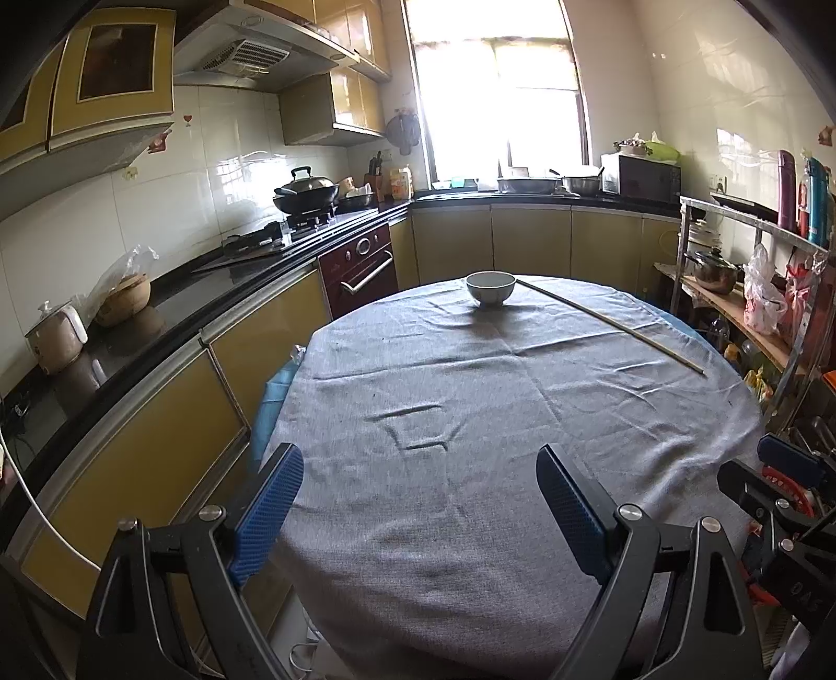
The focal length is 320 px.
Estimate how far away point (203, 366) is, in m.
0.483
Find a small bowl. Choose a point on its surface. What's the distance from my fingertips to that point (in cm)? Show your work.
Where the fingertips would meet: pixel (416, 443), depth ≈ 13.1 cm
Small bowl: pixel (489, 289), depth ≈ 66.2 cm
Forward = object depth - fingertip depth = 66.2 - 13.1 = 53.1 cm
Right of the fingertips ≈ 15.4 cm
Down from the fingertips ≈ -18.5 cm
Distance = √(forward² + right² + down²) = √(53.1² + 15.4² + (-18.5)²) = 58.3 cm
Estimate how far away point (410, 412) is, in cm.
44.0
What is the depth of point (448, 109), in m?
1.726
